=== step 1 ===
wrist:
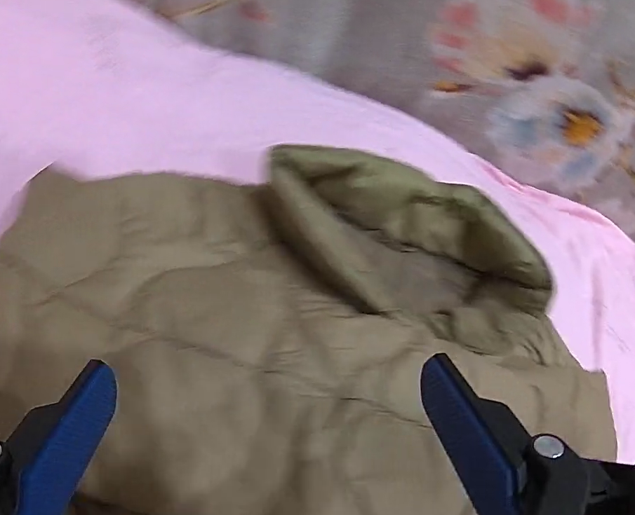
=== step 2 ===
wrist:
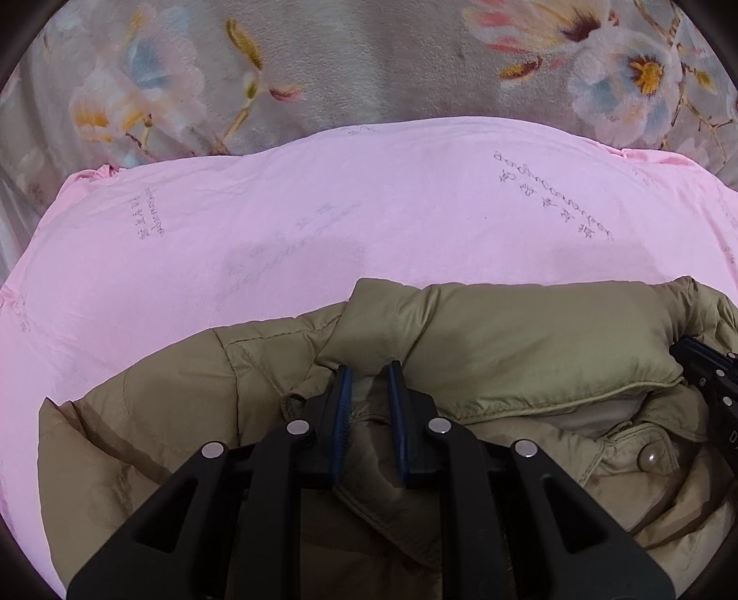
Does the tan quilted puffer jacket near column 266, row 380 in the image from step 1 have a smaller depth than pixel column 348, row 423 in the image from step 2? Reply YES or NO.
NO
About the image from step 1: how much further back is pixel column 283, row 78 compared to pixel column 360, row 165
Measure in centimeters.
approx. 15.1 cm
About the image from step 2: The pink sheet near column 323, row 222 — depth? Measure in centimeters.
approx. 18.3 cm
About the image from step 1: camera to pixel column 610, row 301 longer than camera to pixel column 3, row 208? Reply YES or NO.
YES
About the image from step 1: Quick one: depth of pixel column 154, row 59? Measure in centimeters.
approx. 39.3 cm
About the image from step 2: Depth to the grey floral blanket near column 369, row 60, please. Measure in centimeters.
approx. 20.5 cm
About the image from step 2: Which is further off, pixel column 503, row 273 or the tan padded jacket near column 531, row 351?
pixel column 503, row 273
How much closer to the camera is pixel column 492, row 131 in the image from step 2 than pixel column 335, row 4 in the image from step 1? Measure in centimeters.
21.1 cm
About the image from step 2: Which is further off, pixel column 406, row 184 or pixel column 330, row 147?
pixel column 330, row 147
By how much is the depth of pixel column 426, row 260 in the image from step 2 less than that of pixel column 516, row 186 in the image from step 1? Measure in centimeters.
43.1 cm
